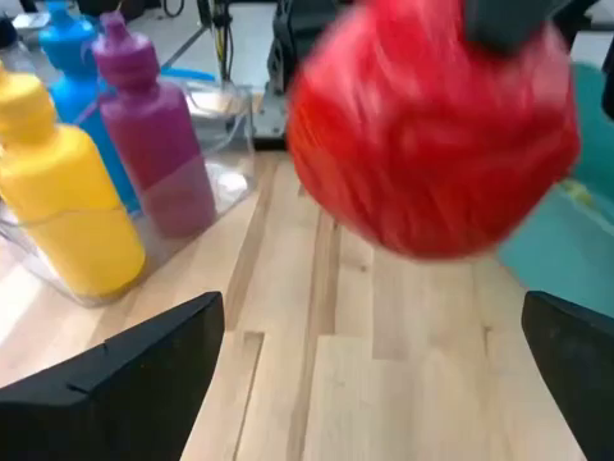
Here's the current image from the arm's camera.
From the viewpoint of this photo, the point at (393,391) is twenty-nine centimetres away.
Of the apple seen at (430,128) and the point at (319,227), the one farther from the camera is the point at (319,227).
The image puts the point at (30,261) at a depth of forty-one centimetres.
